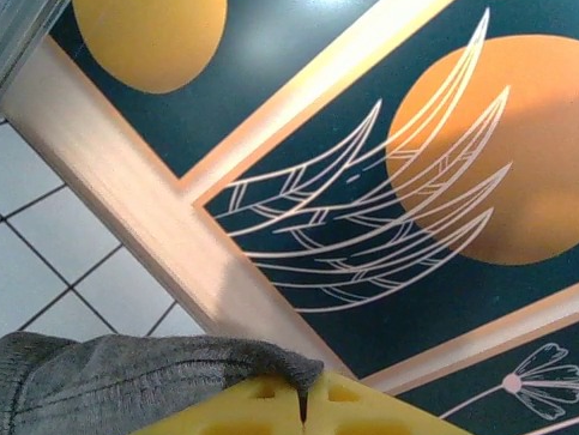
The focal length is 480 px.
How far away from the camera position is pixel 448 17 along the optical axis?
0.417 meters

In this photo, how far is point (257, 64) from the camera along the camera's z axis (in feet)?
1.581

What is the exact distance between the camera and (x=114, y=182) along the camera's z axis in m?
0.585

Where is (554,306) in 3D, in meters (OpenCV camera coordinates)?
(0.286, 0.096, 0.506)

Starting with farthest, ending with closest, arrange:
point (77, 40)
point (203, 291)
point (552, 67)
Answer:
point (203, 291)
point (77, 40)
point (552, 67)

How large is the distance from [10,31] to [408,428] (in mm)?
585

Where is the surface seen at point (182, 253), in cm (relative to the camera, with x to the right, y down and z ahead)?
(-13.6, 4.6, 60.5)

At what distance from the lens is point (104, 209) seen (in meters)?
0.596

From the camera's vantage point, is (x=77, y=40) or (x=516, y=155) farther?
(x=77, y=40)

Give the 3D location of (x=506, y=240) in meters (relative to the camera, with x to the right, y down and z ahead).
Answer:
(0.226, 0.024, 0.490)

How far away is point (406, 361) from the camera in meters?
0.591

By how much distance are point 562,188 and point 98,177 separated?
20.38 inches

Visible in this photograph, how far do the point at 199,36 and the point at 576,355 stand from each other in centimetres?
53.7

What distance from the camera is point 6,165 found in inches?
20.96

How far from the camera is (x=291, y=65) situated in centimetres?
47.3

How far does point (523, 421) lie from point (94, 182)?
2.010 ft

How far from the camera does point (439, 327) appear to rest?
0.558 metres

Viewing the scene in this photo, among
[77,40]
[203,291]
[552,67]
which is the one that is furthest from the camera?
[203,291]

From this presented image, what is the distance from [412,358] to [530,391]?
5.57 inches

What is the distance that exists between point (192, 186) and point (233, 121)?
0.326 feet

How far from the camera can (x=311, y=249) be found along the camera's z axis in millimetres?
558

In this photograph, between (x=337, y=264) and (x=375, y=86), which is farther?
(x=337, y=264)

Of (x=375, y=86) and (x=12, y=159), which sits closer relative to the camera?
(x=375, y=86)
